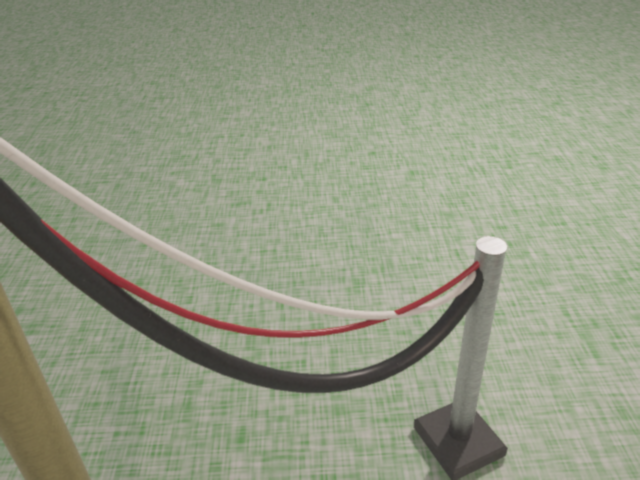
Work out which of the spot at (247, 434) and the spot at (424, 13) is closer to the camera.
The spot at (247, 434) is nearer the lens.
Estimate the distance between the camera and the spot at (438, 419). [inches] No need to be exact.
Roughly 20 inches from the viewpoint.
Work out how much farther the spot at (107, 88) lies from the camera than the spot at (244, 369) does. [inches] No need to be exact.
It's 35 inches deeper.
In the actual world, the spot at (244, 369) is how far from the spot at (107, 88) in inches? No need to be exact.
The distance is about 42 inches.
Ranking the spot at (636, 361) and the spot at (153, 334) by distance from the camera, which comes out farther?
The spot at (636, 361) is further.
Give me the direct distance from the spot at (424, 13) to the spot at (438, 419). [inches] No need to be exact.
Looks like 54 inches.
